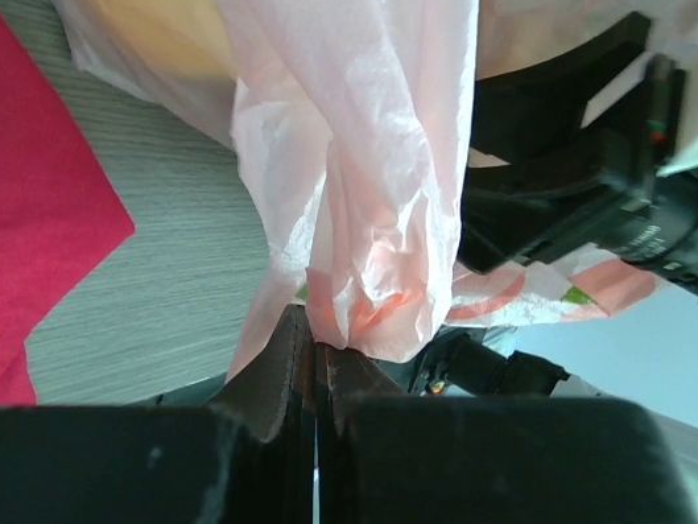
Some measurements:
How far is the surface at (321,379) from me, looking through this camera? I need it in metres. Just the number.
0.093

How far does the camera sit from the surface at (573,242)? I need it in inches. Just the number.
8.8

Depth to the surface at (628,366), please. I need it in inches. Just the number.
33.6

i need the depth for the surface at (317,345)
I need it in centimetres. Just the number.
11.2

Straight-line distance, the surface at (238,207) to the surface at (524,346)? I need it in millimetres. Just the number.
792

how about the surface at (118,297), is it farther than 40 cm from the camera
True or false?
False

